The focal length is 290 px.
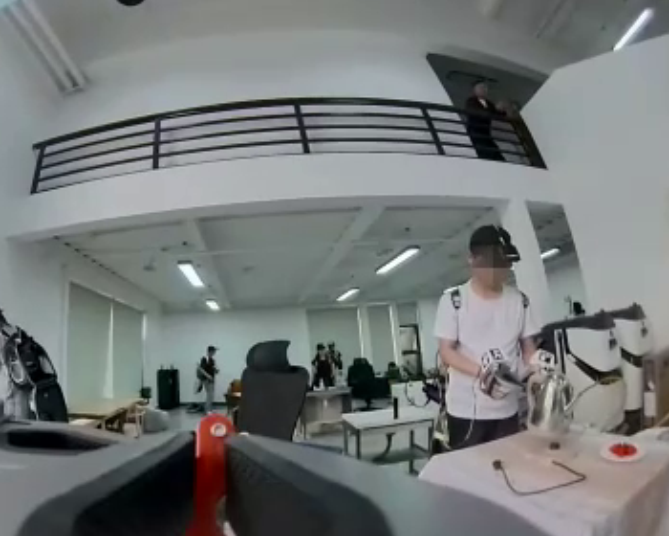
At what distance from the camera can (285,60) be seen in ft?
10.534

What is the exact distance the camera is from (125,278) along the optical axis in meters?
4.162

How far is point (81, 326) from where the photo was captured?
9.929 feet

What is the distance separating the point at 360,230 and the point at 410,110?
1.561 m

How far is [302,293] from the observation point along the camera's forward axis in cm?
537.6

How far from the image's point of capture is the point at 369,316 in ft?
19.273

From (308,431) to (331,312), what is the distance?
231.3 centimetres

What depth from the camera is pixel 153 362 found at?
4472mm

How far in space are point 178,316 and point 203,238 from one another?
254.0 cm

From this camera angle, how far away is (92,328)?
3.347 meters

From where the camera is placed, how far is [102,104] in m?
2.460

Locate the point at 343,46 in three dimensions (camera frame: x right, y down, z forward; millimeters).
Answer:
(316, -2908, 3532)

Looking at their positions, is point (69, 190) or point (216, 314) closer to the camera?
point (69, 190)

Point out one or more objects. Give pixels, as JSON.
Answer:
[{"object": "utility knife", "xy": [197, 504]}]

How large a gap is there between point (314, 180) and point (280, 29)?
8.463 ft

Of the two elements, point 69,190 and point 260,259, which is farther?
point 260,259

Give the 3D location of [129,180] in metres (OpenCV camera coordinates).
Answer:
(-1.781, -0.858, 2.112)
